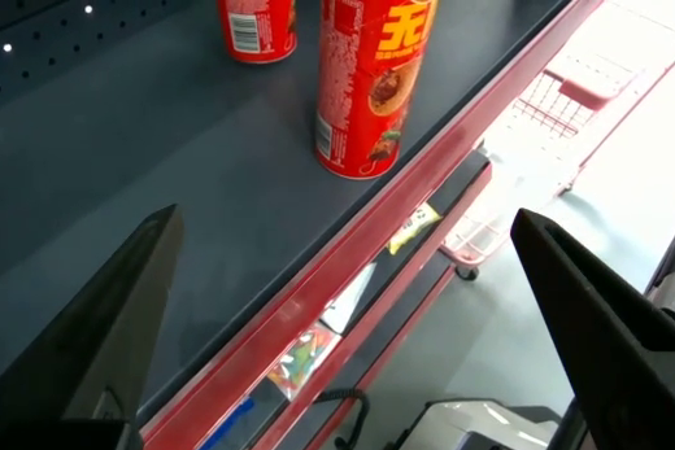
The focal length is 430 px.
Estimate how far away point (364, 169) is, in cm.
32.5
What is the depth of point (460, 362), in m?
1.235
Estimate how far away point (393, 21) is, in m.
0.235
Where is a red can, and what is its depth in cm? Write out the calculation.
Location: (257, 20)
Opposite edges: (223, 31), (295, 31)
Size in the image = 295 - 223 = 72 px
Actual size ~ 6.3 cm
Depth = focal length * actual size / size in the image = 430 * 6.3 / 72 = 37.6 cm
